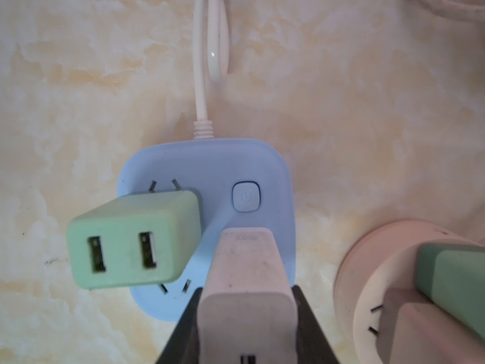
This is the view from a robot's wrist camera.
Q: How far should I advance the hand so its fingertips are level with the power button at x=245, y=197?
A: 1.7 inches
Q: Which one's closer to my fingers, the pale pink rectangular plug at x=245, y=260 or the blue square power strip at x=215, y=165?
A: The pale pink rectangular plug
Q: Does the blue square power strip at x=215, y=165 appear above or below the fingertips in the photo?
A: Above
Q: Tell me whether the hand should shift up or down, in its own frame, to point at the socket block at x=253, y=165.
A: Up
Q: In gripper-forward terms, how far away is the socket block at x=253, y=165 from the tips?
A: 1.9 inches
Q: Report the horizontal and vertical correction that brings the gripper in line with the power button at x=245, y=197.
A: Right: 0.1 inches, up: 0.8 inches
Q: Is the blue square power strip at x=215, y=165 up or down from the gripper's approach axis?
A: Up
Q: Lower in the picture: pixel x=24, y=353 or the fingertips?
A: Pixel x=24, y=353
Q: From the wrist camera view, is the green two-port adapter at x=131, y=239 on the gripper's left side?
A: Yes
